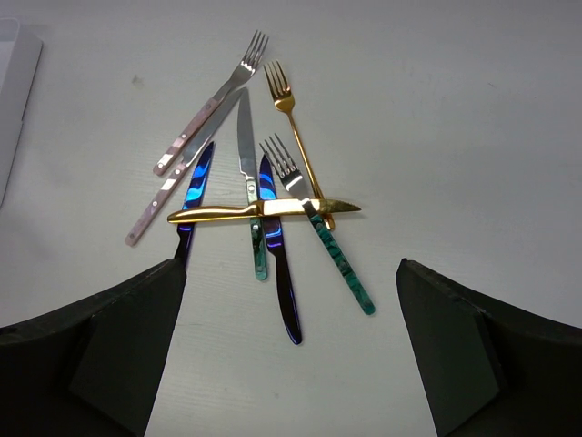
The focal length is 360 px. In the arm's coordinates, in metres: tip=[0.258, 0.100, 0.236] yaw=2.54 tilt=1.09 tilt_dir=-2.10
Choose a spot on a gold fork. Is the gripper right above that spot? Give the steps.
Gold fork: at (284, 99)
Where the gripper would land: (323, 286)
Offset right in the picture: about -0.040 m
Offset up in the picture: about 0.219 m
Picture right, in the arm's axes = (cos(yaw), sin(yaw)) = (cos(2.54), sin(2.54)) = (-0.824, 0.566)
Picture up, in the arm's axes = (-sin(yaw), cos(yaw)) = (-0.566, -0.824)
Move = offset right * picture right + offset up * picture up = -0.040 * (-0.824, 0.566) + 0.219 * (-0.566, -0.824) = (-0.091, -0.203) m
Goal = tip + move = (0.258, 0.100) + (-0.091, -0.203) = (0.167, -0.103) m
Length of the move = sqrt((-0.091)^2 + (-0.203)^2) = 0.222 m
Lined up (within 0.02 m)? 0.222 >= 0.02, so no
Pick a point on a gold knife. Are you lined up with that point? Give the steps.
Gold knife: at (282, 207)
Where the gripper would land: (323, 286)
Offset right in the picture: about -0.042 m
Offset up in the picture: about 0.085 m
Picture right, in the arm's axes = (cos(yaw), sin(yaw)) = (cos(2.54), sin(2.54)) = (-0.824, 0.566)
Picture up, in the arm's axes = (-sin(yaw), cos(yaw)) = (-0.566, -0.824)
Move = offset right * picture right + offset up * picture up = -0.042 * (-0.824, 0.566) + 0.085 * (-0.566, -0.824) = (-0.014, -0.094) m
Goal = tip + move = (0.258, 0.100) + (-0.014, -0.094) = (0.244, 0.006) m
Length of the move = sqrt((-0.014)^2 + (-0.094)^2) = 0.095 m
Lined up (within 0.02 m)? 0.095 >= 0.02, so no
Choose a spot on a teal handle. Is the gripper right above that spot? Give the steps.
Teal handle: at (360, 295)
Where the gripper would land: (323, 286)
Offset right in the picture: about 0.038 m
Offset up in the picture: about -0.009 m
Picture right, in the arm's axes = (cos(yaw), sin(yaw)) = (cos(2.54), sin(2.54)) = (-0.824, 0.566)
Picture up, in the arm's axes = (-sin(yaw), cos(yaw)) = (-0.566, -0.824)
Move = offset right * picture right + offset up * picture up = 0.038 * (-0.824, 0.566) + (-0.009) * (-0.566, -0.824) = (-0.026, 0.029) m
Goal = tip + move = (0.258, 0.100) + (-0.026, 0.029) = (0.232, 0.129) m
Length of the move = sqrt((-0.026)^2 + 0.029^2) = 0.039 m
Lined up (within 0.02 m)? 0.039 >= 0.02, so no
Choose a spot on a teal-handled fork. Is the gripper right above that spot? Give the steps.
Teal-handled fork: at (277, 155)
Where the gripper would land: (323, 286)
Offset right in the picture: about -0.048 m
Offset up in the picture: about 0.150 m
Picture right, in the arm's axes = (cos(yaw), sin(yaw)) = (cos(2.54), sin(2.54)) = (-0.824, 0.566)
Picture up, in the arm's axes = (-sin(yaw), cos(yaw)) = (-0.566, -0.824)
Move = offset right * picture right + offset up * picture up = -0.048 * (-0.824, 0.566) + 0.150 * (-0.566, -0.824) = (-0.045, -0.151) m
Goal = tip + move = (0.258, 0.100) + (-0.045, -0.151) = (0.213, -0.051) m
Length of the move = sqrt((-0.045)^2 + (-0.151)^2) = 0.158 m
Lined up (within 0.02 m)? 0.158 >= 0.02, so no
